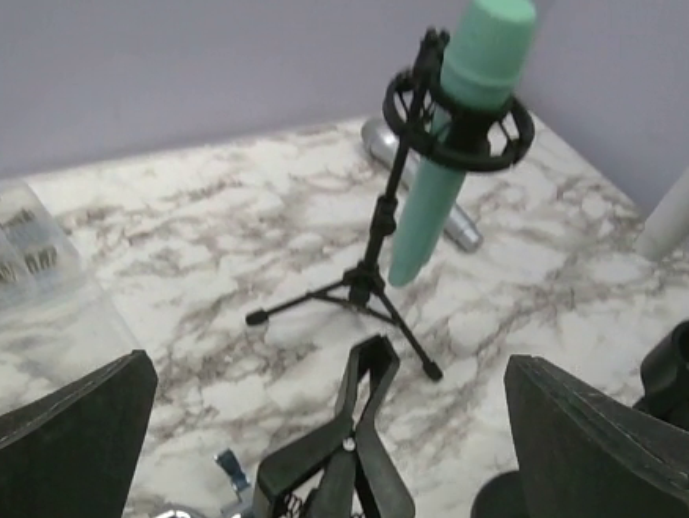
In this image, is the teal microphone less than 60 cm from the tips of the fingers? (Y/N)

Y

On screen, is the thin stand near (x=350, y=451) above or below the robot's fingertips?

In the 2D image, the thin stand near (x=350, y=451) is below the robot's fingertips.

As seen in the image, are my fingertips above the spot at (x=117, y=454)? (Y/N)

Y.

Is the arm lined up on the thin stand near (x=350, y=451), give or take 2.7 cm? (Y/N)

N

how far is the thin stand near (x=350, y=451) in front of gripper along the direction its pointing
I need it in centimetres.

I'd say 1.1 cm.

